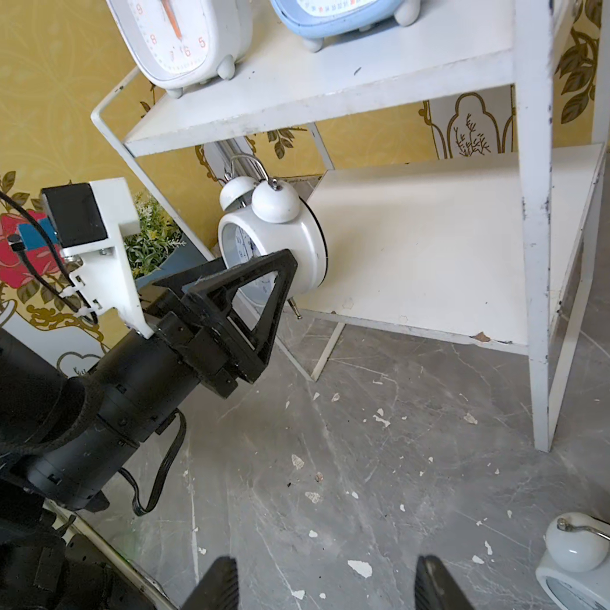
Operator: For alignment with the light blue clock at (x=307, y=25), how should the TCP move across and up or down in its own frame?
A. left 0.008 meters / down 0.138 meters
B. left 0.008 meters / up 0.138 meters
Robot: B
Operator: The light blue clock at (x=307, y=25): still ahead of the fingertips after they advance 0.11 meters in the direction they face?
A. No
B. Yes
Robot: B
